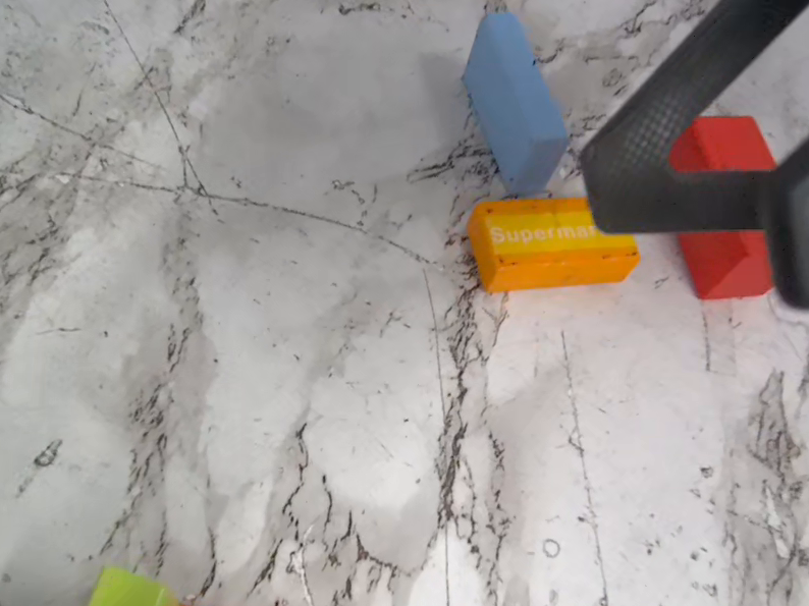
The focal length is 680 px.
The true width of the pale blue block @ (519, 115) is 3.1cm.
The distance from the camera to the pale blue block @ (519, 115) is 25.1cm.
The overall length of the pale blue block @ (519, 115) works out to 6.4cm.
